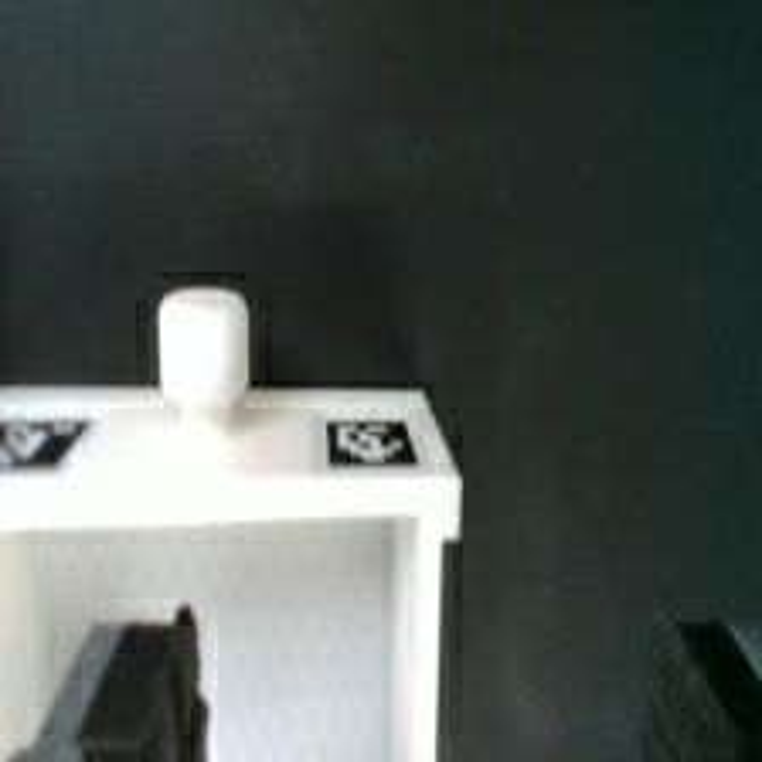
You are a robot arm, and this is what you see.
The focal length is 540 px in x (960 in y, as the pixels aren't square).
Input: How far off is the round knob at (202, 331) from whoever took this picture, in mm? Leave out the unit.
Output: 118
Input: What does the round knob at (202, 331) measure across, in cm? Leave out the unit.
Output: 1.8
